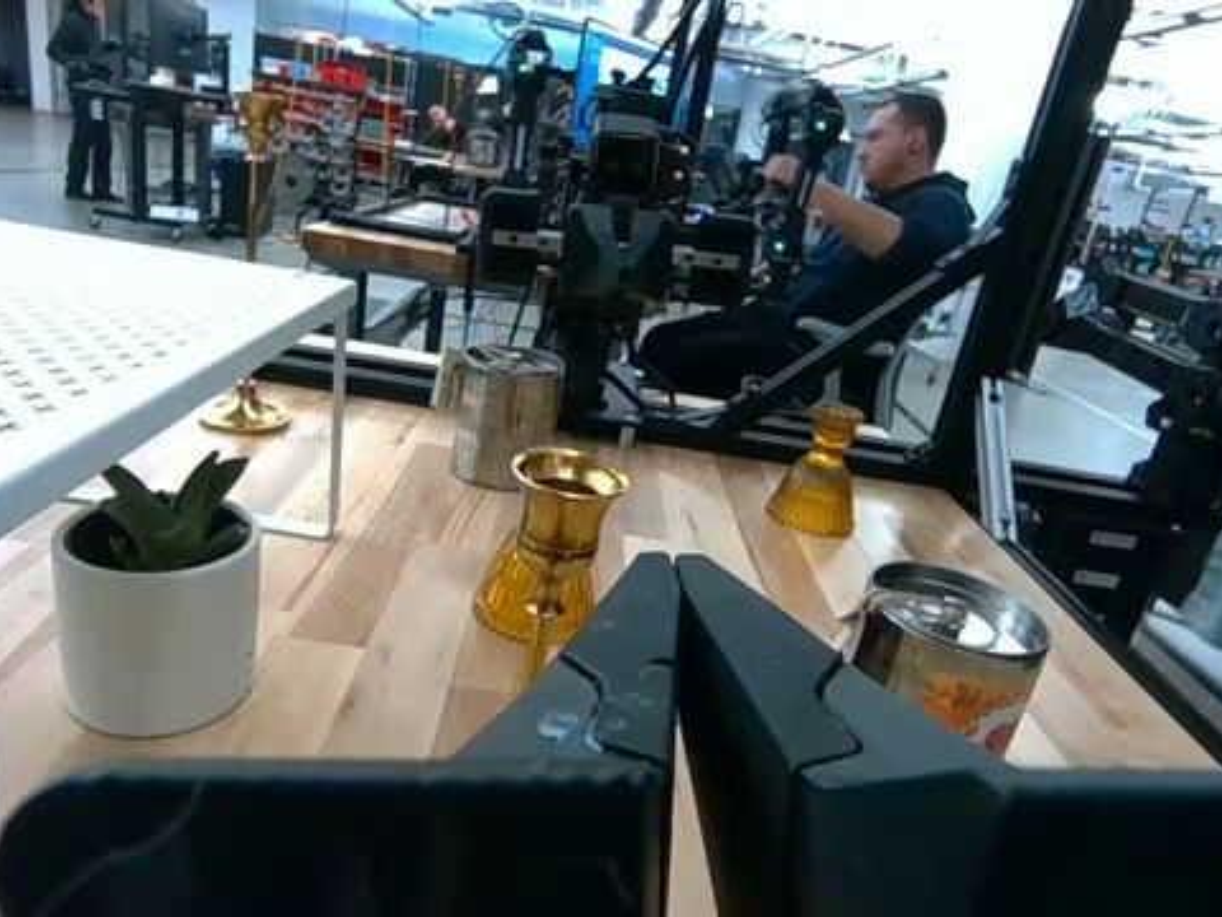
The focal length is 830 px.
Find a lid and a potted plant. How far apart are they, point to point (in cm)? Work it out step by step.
Lid: at (940, 602), depth ≈ 35.2 cm
Potted plant: at (154, 556), depth ≈ 32.6 cm
Difference in the image plane ≈ 32.4 cm
Depth difference = 35.2 − 32.6 = 2.6 cm
Distance = √(difference in the image plane² + depth difference²) = √(32.4² + 2.6²) = 32.5 cm
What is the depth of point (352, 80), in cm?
321.2
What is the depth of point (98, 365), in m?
0.267
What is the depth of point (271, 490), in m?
0.551
